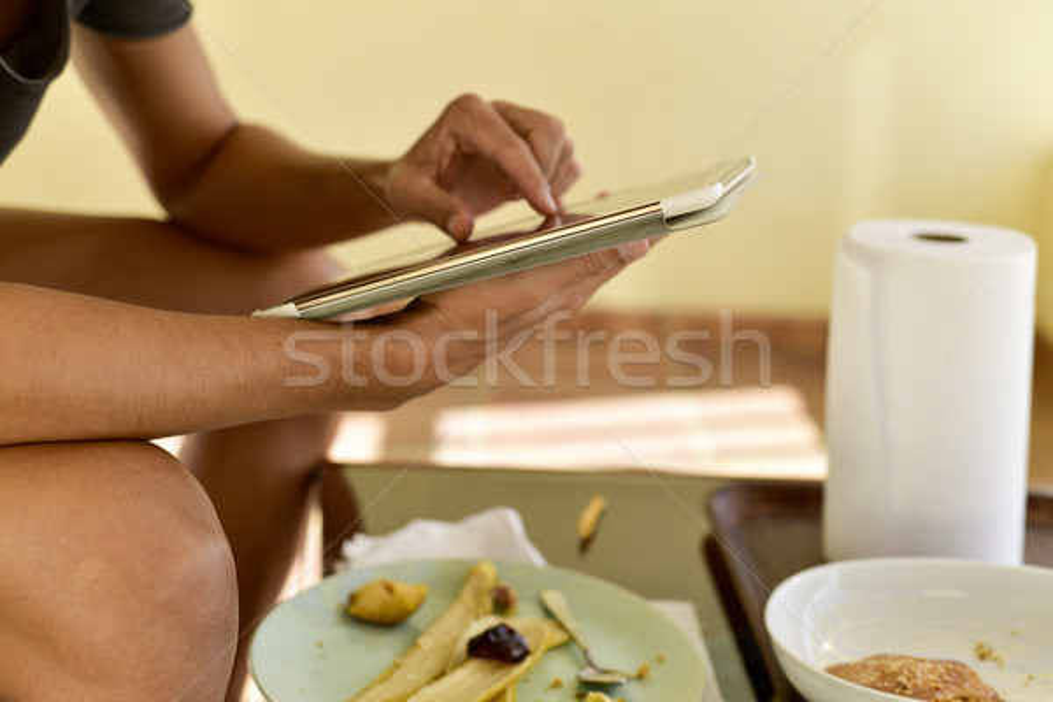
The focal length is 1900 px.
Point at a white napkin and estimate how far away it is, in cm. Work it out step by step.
Position in the image: (448, 541)
Edge pixels: (341, 550), (525, 534)
Apparent span = √((525 − 341)² + (550 − 534)²) = 185 px
Actual span ≈ 11.5 cm
Distance = focal length × actual span ÷ apparent span = 1900 × 11.5 ÷ 185 = 118.1 cm
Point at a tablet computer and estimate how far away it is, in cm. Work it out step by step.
Position in the image: (536, 244)
Edge pixels: (255, 315), (750, 181)
Apparent span = √((750 − 255)² + (315 − 181)²) = 513 px
Actual span ≈ 26.3 cm
Distance = focal length × actual span ÷ apparent span = 1900 × 26.3 ÷ 513 = 97.4 cm
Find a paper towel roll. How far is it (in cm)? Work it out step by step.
Position in the image: (929, 392)
Edge pixels: (918, 553), (939, 223)
Apparent span = √((939 − 918)² + (553 − 223)²) = 331 px
Actual span ≈ 19.7 cm
Distance = focal length × actual span ÷ apparent span = 1900 × 19.7 ÷ 331 = 113.1 cm
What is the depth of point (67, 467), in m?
0.938
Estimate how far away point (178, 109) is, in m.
1.437
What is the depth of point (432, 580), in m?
1.117
